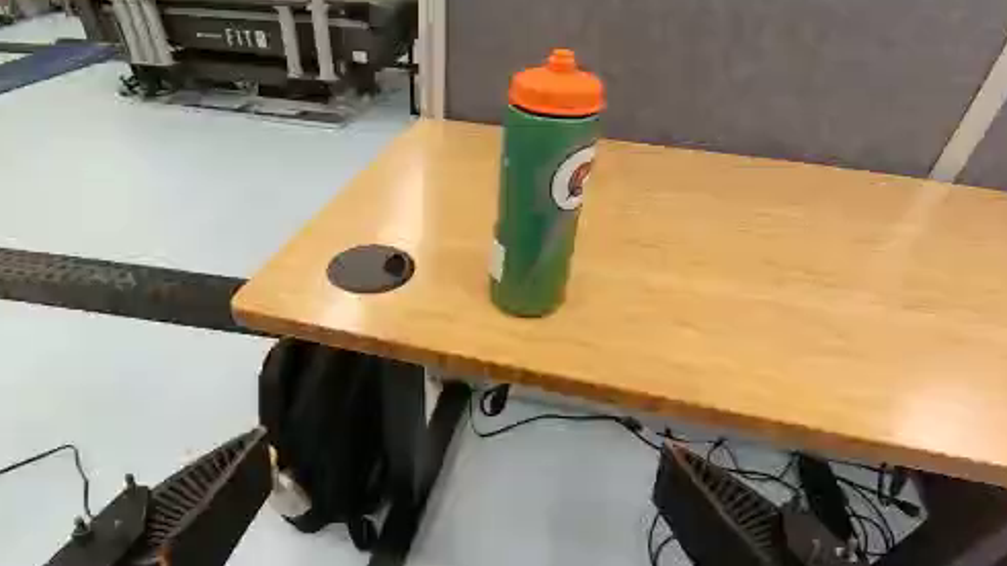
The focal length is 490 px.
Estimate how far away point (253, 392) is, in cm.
125.8
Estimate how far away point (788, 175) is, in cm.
72.1
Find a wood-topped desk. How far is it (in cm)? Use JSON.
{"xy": [792, 279], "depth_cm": 50.6}
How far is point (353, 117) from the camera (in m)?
2.874
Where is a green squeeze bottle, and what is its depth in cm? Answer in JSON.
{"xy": [536, 226], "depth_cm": 39.0}
